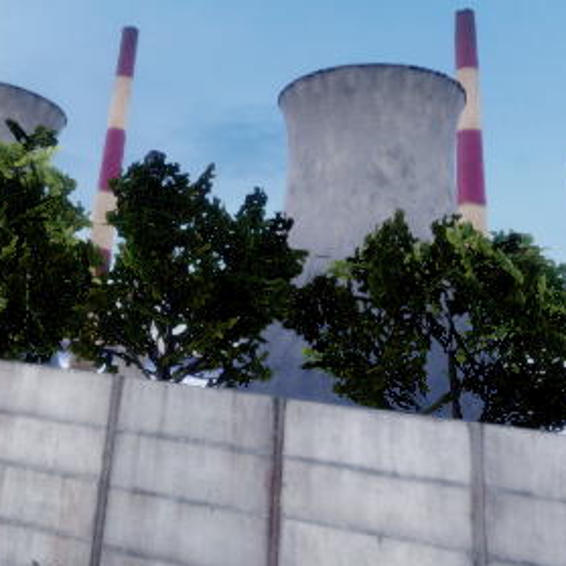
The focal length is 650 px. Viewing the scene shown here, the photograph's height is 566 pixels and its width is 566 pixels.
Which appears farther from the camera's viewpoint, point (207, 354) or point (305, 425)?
point (207, 354)

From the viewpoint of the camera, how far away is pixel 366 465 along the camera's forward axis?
38.7 feet

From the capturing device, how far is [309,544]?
38.4 ft

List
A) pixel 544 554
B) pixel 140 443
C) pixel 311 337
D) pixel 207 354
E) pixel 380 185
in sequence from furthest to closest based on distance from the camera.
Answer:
pixel 380 185 > pixel 207 354 > pixel 311 337 > pixel 140 443 > pixel 544 554

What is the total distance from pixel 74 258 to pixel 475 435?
10122mm

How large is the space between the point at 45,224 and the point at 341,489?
1033 centimetres

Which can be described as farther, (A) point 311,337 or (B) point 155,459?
(A) point 311,337

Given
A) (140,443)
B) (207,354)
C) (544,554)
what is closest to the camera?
(544,554)

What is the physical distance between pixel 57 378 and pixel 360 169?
72.1 meters

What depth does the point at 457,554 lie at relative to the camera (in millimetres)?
11536

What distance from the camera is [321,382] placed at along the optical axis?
72549mm

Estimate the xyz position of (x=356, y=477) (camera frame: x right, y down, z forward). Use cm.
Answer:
(99, 303, 1180)

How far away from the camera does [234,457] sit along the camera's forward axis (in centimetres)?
1203

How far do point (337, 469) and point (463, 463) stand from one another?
1.91 metres

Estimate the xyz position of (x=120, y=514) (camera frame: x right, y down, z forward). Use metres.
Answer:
(-2.99, 4.02, 12.06)

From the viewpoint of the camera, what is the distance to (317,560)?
11.7 m

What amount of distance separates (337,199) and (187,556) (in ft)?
235

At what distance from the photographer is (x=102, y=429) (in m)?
12.3

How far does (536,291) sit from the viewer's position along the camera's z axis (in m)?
16.8

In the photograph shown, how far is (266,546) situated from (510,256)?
776 cm

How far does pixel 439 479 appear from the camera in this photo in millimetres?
11690

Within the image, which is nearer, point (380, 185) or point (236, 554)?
point (236, 554)

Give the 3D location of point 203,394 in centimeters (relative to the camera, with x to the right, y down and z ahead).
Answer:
(-154, 195, 1224)
